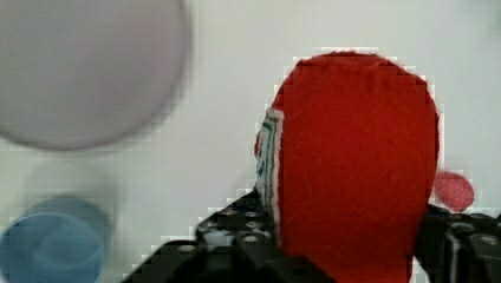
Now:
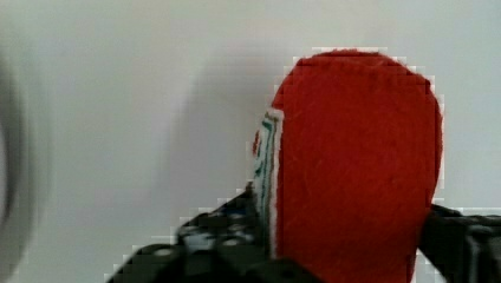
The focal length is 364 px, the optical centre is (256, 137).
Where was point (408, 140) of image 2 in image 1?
moved
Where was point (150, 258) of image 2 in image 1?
on the gripper
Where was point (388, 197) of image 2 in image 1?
moved
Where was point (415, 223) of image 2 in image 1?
moved
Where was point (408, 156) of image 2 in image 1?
moved
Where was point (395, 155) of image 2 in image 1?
moved
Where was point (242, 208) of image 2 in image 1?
on the gripper
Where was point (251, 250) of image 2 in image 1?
on the gripper
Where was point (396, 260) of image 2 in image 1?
moved
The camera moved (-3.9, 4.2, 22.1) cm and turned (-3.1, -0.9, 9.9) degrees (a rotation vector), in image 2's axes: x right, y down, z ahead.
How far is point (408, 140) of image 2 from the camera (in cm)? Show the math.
Match in image 1: it moved, so can't triangulate
Depth by eye ~ 13.3 cm
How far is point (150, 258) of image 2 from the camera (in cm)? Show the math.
Match in image 1: it moves with the camera, so can't triangulate
Depth by eye ~ 9.5 cm
